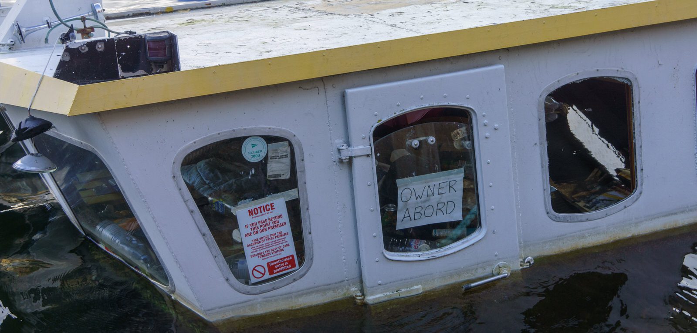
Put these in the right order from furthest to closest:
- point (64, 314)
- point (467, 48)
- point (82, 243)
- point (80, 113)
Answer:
point (82, 243), point (64, 314), point (467, 48), point (80, 113)

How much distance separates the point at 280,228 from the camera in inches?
123

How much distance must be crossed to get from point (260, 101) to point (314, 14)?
164 cm

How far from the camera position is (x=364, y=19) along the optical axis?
3678 millimetres

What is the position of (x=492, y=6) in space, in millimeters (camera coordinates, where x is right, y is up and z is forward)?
(946, 1056, 3674)

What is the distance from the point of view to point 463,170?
330 cm

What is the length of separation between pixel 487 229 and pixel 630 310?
914 millimetres

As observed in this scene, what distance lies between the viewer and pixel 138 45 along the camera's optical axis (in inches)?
102

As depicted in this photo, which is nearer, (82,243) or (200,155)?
(200,155)

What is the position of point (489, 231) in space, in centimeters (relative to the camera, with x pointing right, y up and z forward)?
(84, -39, 333)

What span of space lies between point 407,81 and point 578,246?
165 cm

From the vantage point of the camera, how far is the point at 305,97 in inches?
116

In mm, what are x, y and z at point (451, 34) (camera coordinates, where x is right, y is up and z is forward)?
(547, 700, 2947)

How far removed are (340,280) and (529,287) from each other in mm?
1171

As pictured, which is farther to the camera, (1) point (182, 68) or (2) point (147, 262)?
(2) point (147, 262)

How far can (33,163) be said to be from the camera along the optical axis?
2805mm

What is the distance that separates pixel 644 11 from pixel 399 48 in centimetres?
150

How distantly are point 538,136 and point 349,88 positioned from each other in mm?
1227

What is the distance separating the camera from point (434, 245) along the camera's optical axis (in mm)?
3361

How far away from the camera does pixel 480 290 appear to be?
340 cm

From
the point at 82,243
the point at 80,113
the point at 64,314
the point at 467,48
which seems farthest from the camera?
the point at 82,243

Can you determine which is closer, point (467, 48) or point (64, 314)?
point (467, 48)

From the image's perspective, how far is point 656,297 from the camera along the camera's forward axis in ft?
10.7
